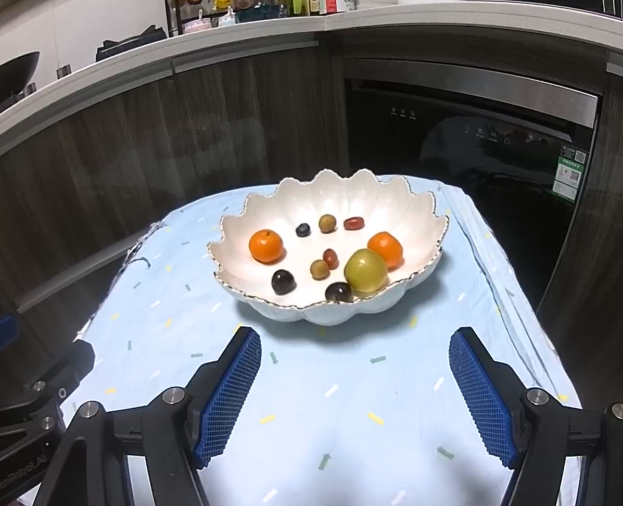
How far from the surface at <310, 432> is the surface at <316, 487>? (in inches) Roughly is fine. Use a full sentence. The distance of the surface at <316, 487> from the surface at <310, 432> is about 2 inches.
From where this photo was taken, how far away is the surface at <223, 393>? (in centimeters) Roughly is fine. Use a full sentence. The z-distance from the camera to the surface at <223, 393> is 9 centimeters.
